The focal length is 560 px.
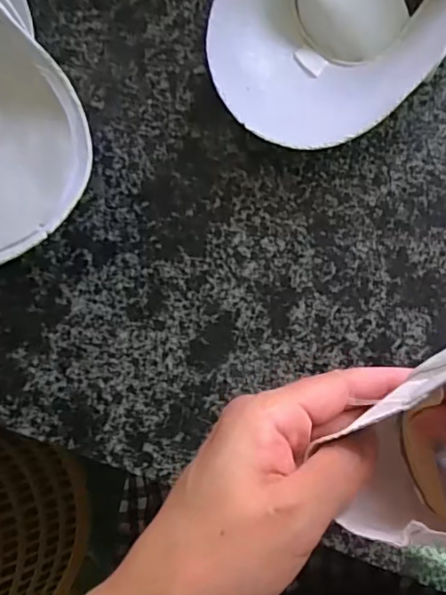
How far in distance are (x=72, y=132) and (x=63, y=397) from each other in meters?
0.142

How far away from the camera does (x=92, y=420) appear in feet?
1.050

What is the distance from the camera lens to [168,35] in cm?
34.5

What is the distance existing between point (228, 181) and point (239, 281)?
5.8 cm

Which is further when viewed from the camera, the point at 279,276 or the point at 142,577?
the point at 279,276

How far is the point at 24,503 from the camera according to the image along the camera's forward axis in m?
0.931

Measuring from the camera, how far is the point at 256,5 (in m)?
0.307

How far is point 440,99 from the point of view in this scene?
1.022 feet

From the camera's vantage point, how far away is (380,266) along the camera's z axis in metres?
0.305

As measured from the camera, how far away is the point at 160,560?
19.2 centimetres

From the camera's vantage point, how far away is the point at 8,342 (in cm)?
33.5

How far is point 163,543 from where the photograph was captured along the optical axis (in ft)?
0.639

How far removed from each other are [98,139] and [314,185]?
128mm

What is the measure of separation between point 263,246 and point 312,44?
0.372ft

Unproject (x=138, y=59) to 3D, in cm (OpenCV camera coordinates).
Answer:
(-4.7, -13.7, 34.5)

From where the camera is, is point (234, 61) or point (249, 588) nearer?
point (249, 588)

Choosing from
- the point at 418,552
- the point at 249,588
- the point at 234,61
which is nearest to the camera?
the point at 249,588

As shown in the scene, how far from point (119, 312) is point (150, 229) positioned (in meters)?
0.050

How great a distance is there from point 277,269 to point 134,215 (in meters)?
0.088

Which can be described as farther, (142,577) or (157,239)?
(157,239)

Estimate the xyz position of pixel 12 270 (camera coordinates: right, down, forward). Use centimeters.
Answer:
(-11.9, -1.5, 34.2)

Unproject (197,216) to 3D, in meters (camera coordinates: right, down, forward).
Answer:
(-0.013, -0.046, 0.326)

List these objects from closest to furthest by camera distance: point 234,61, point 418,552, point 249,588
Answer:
point 249,588 < point 418,552 < point 234,61
